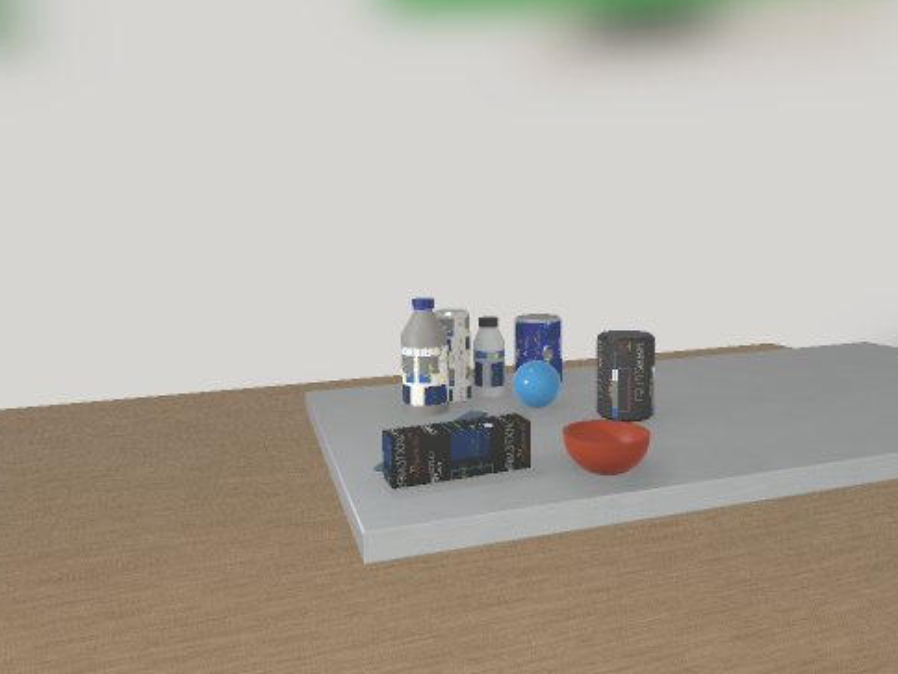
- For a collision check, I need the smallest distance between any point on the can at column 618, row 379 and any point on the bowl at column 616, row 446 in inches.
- 5.1 inches.
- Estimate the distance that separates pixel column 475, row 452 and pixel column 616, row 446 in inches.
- 5.6 inches.
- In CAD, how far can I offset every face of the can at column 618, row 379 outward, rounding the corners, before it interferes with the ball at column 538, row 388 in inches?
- 2.1 inches.
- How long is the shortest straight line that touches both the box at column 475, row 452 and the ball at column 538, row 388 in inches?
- 7.4 inches.
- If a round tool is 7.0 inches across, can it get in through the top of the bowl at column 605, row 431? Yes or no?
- No.
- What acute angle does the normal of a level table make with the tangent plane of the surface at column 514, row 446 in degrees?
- 0°.
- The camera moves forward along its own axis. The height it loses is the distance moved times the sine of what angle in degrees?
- 9°.
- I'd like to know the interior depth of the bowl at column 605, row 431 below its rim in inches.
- 1.3 inches.
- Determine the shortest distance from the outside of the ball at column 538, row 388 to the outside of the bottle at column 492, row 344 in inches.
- 2.0 inches.
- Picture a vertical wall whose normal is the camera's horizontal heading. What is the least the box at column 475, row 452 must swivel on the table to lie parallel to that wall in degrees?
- 20°.
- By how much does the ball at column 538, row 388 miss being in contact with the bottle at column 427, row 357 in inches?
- 3.5 inches.
